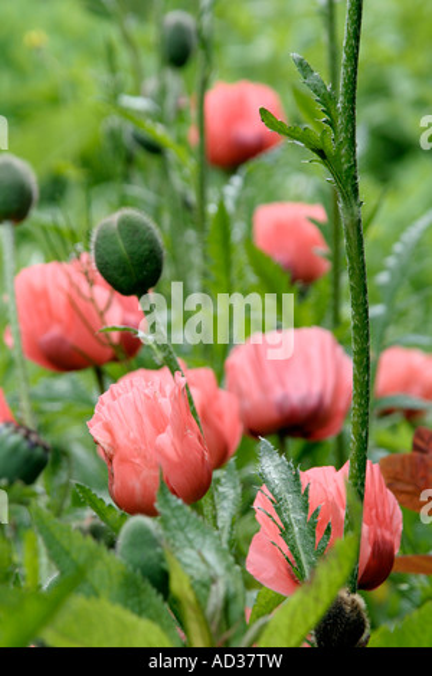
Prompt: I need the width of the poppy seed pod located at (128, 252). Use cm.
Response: 2.7 centimeters

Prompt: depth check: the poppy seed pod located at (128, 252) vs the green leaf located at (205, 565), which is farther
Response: the poppy seed pod

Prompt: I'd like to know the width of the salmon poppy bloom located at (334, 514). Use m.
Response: 0.057 meters

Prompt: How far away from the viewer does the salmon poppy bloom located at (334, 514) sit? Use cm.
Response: 50.1 centimeters

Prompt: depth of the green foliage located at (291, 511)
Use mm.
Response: 479 millimeters

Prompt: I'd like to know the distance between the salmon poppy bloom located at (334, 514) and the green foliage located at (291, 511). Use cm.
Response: 2.8 centimeters

